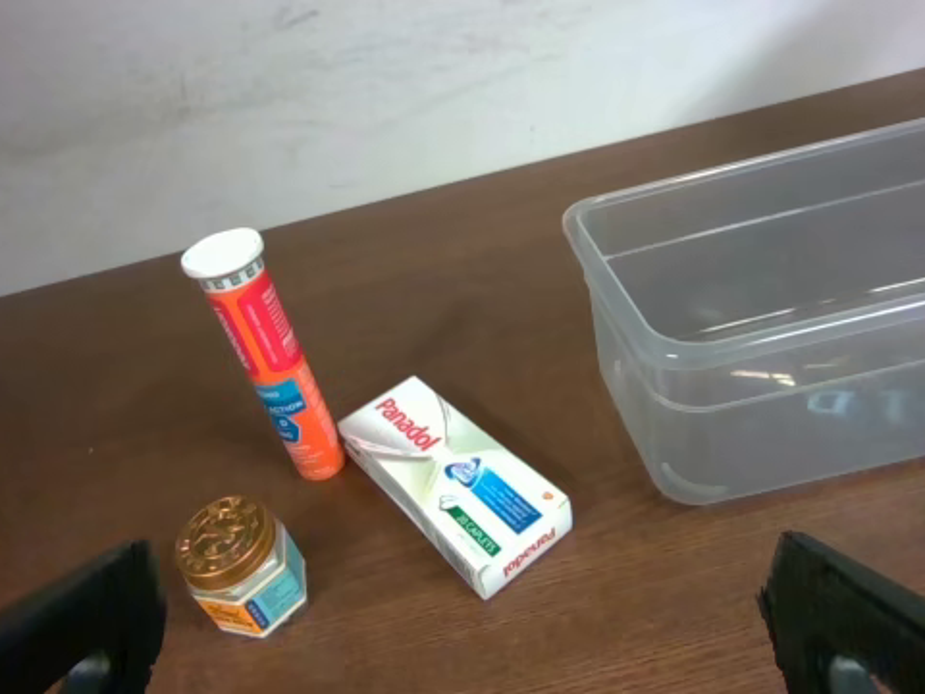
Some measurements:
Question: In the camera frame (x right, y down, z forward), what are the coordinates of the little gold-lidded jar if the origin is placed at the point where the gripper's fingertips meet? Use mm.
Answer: (-89, 48, 148)

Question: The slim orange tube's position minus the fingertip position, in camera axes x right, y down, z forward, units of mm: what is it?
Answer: (-100, -70, 160)

